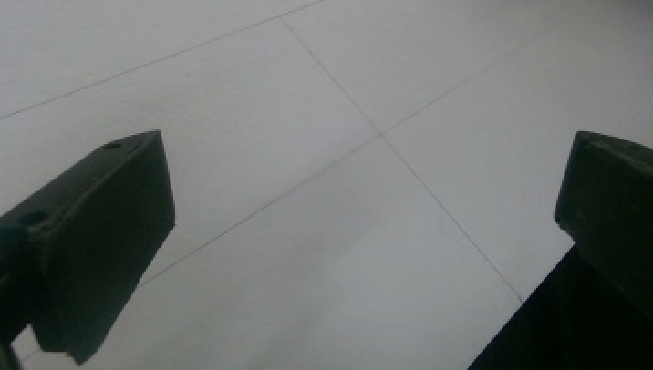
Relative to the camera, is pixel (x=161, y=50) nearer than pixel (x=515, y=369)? No
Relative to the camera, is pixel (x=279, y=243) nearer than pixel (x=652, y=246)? No
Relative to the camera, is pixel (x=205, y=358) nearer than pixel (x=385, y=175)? Yes
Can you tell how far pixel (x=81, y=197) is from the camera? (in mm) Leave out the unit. 64
